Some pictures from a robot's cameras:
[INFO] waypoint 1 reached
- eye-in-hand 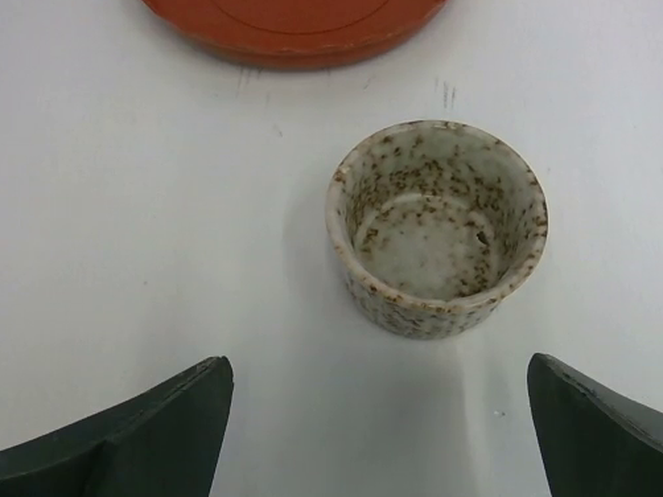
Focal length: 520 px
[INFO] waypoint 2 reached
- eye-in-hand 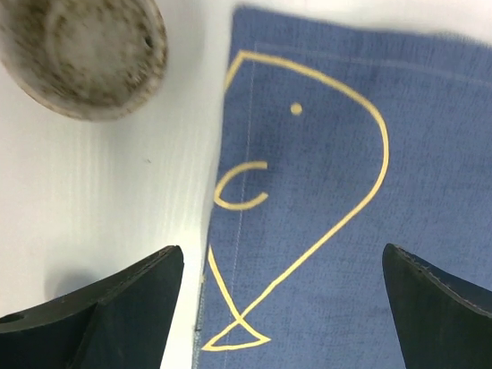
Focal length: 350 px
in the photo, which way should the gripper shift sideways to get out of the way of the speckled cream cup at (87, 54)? right
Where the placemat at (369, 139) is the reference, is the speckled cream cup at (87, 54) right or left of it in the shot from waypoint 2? left
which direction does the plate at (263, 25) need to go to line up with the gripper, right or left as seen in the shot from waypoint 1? right
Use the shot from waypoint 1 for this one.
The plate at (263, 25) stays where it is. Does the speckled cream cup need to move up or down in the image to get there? up
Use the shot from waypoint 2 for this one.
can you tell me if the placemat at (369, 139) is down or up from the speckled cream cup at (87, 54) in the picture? down
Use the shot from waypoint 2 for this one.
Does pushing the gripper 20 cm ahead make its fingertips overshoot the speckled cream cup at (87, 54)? yes
